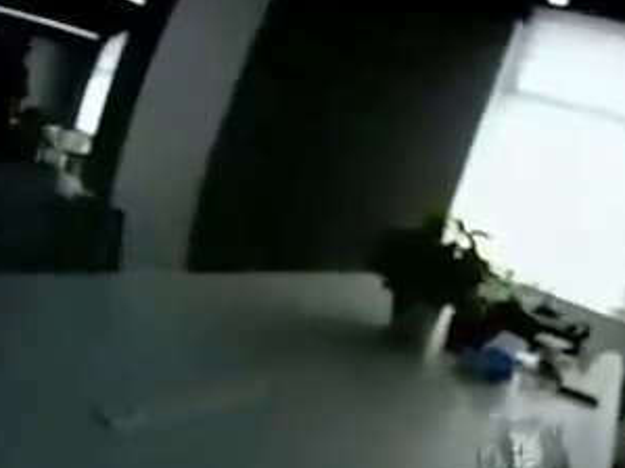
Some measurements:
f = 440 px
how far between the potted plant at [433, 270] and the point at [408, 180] Approximately 1.6 meters.
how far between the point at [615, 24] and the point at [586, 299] Approximately 1.7 meters.
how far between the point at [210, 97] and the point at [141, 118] Approximately 0.5 meters.
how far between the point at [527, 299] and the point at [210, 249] Approximately 2.3 meters.
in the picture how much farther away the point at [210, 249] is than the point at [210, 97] Approximately 0.4 meters.
